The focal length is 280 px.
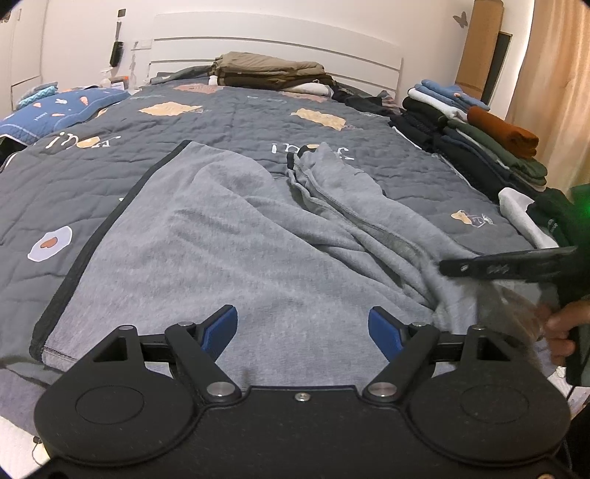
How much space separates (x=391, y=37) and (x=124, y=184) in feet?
6.84

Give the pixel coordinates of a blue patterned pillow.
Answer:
(62,107)

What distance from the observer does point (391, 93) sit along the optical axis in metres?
1.77

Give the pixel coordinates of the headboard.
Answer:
(270, 48)

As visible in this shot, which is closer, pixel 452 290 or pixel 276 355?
pixel 276 355

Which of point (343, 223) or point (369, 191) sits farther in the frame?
point (369, 191)

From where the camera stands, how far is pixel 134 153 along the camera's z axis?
453 millimetres

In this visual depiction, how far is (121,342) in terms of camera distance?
0.08 m

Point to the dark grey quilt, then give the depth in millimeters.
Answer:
[92, 177], 362 millimeters

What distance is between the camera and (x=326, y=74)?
1.50 meters

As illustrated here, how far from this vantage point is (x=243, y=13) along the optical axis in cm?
130.0

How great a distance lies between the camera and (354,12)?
4.632 feet

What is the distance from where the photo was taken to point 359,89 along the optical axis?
65.98 inches

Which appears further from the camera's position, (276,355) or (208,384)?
(276,355)

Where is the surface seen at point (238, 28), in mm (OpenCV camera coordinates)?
(-418, -1396, 1354)

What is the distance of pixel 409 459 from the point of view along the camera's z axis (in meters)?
0.04

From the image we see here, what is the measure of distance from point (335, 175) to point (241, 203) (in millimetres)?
161

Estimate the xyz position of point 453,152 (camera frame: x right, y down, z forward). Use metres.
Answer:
(0.480, -0.289, 0.756)

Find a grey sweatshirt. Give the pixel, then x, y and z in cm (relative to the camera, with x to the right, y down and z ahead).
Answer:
[207, 251], at (-9.9, 0.8, 27.3)

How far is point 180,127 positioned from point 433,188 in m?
0.64

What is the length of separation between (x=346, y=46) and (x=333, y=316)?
1943 millimetres
